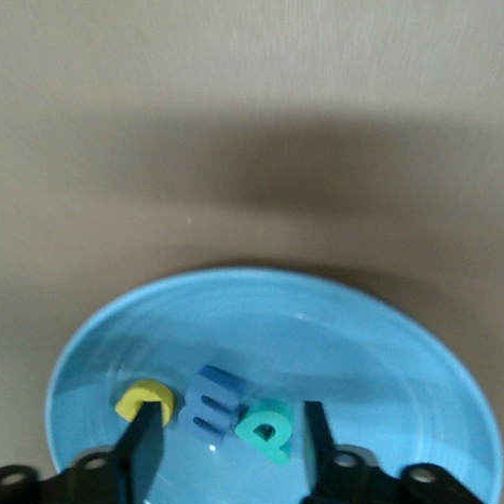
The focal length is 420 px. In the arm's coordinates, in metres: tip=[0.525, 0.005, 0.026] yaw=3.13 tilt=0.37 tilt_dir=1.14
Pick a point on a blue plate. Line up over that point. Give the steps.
Blue plate: at (305, 337)
Going straight down, the gripper lands at: (244, 377)
Gap right in the picture ≈ 0.027 m
Gap up in the picture ≈ 0.023 m
Picture right, in the arm's axes = (cos(yaw), sin(yaw)) = (cos(3.13), sin(3.13)) = (-1.000, 0.012)
Picture up, in the arm's axes = (-sin(yaw), cos(yaw)) = (-0.012, -1.000)
Move = gap right × picture right + gap up × picture up = 0.027 × (-1.000, 0.012) + 0.023 × (-0.012, -1.000) = (-0.027, -0.023) m
Goal = tip + move = (0.525, 0.005) + (-0.027, -0.023) = (0.498, -0.018) m
Distance to move = √((-0.027)² + (-0.023)²) = 0.035 m
Lined up before the move (within 0.02 m)? 0.035 ≥ 0.02, so no
